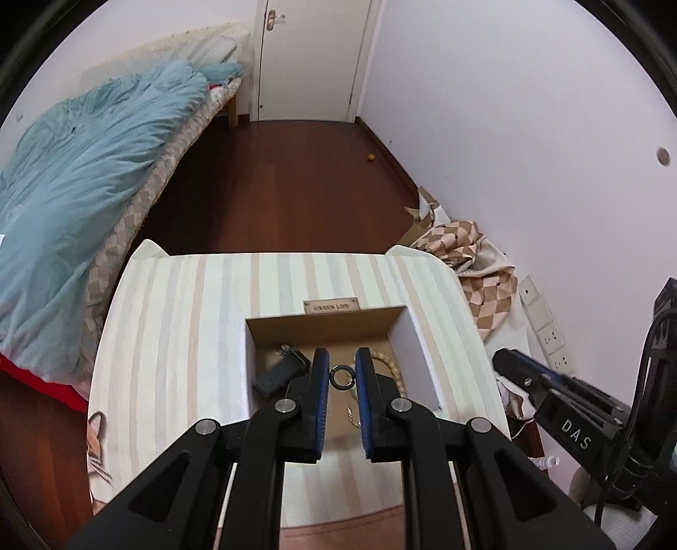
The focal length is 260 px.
(1) Estimate, in the real 3D scene, the distance from the open box at pixel (402, 334) to pixel (225, 209). In meters, please. Round it. Format: JSON
Solution: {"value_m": 1.11}
(2) Measure how far pixel (382, 216) and pixel (297, 235) are from each other. In meters, please. Round it. Format: JSON
Solution: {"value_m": 0.45}
(3) How far does the camera sit from the open box at pixel (402, 334) in meters? Round it. Format: JSON
Solution: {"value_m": 0.29}
(4) Please tell me whether pixel (243, 338) or pixel (225, 209) is farther from the camera. Format: JSON
Solution: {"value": "pixel (225, 209)"}
